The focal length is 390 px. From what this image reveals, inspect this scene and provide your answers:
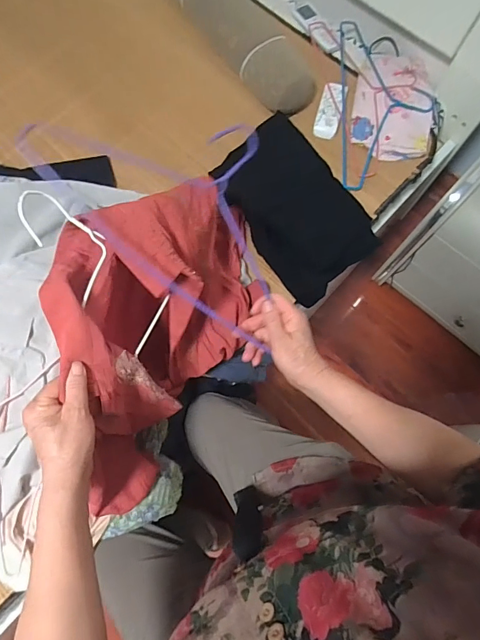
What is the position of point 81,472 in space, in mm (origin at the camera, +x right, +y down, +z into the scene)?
(-161, 154, 389)

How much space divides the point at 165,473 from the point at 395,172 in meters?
0.744

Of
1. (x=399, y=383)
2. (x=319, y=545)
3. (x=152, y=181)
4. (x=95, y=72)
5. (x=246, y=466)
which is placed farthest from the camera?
(x=399, y=383)

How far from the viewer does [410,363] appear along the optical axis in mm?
1069

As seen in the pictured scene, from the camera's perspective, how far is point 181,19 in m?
0.945

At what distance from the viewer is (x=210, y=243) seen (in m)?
0.614

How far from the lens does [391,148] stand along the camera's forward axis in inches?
32.12

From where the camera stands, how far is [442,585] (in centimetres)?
23.2

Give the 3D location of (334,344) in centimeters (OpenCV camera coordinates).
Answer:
(28.6, 7.5, 116.5)

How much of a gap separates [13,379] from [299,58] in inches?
34.47

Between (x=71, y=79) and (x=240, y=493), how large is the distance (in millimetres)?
972

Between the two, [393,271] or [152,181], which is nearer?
[152,181]

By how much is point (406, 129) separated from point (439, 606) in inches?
33.40

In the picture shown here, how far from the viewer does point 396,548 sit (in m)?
0.274

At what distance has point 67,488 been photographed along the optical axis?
0.374 m

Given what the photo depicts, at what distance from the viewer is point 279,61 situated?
0.876 meters

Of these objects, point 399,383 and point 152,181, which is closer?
point 152,181

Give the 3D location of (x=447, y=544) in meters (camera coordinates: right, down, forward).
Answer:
(0.131, 0.141, 0.243)

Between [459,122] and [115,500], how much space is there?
3.364 ft

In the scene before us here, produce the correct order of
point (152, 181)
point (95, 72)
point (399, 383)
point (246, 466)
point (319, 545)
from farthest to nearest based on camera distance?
point (399, 383) → point (95, 72) → point (152, 181) → point (246, 466) → point (319, 545)

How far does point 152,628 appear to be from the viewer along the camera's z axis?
0.523 m

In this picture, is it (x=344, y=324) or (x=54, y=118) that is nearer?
(x=54, y=118)

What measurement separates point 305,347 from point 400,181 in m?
0.536
